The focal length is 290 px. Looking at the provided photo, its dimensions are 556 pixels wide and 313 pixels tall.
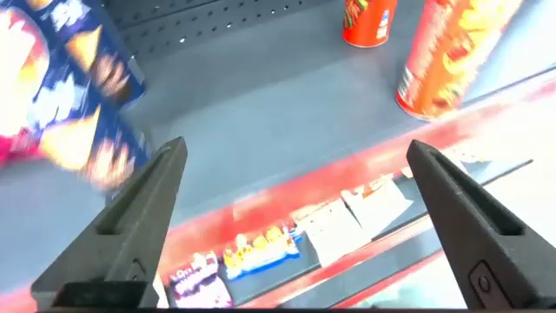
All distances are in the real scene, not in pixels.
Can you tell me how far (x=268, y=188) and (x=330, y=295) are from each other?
83.2 centimetres

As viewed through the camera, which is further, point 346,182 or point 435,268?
point 435,268

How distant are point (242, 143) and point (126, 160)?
0.116 m

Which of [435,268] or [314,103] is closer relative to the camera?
[314,103]

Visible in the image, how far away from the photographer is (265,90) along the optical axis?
364 millimetres

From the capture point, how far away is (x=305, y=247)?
2.132 feet

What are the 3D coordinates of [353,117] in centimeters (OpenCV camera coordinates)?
(8.7, -5.1, 32.0)

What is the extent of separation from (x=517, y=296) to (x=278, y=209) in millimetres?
224

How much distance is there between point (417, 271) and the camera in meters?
1.080

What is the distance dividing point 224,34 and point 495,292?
0.474 meters

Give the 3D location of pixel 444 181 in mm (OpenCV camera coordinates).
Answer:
(60, 6, 100)

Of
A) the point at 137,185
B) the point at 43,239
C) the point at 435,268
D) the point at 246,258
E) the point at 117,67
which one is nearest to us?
the point at 137,185

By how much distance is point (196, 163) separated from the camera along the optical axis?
30.5 centimetres

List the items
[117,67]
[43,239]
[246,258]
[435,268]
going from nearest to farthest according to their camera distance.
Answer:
[43,239] < [117,67] < [246,258] < [435,268]

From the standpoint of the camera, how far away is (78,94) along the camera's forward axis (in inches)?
8.11

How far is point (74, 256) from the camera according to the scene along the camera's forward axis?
7.1 centimetres

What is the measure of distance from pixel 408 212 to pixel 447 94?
45.9cm

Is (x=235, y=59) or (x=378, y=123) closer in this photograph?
(x=378, y=123)

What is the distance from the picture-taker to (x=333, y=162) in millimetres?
286

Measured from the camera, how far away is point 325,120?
32.2 centimetres

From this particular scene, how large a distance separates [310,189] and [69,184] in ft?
0.860

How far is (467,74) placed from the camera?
0.266 metres

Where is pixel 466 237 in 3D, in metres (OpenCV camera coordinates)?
(0.059, 0.023, 0.088)
